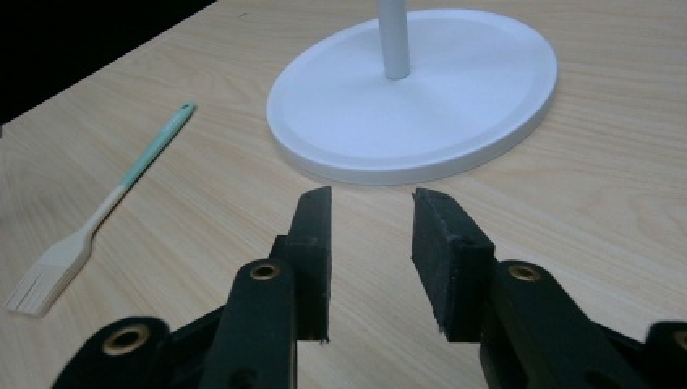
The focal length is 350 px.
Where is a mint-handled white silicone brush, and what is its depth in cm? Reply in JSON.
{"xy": [59, 265], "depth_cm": 21.9}
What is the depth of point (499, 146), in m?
0.198
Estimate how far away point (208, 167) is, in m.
0.262
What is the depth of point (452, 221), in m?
0.078
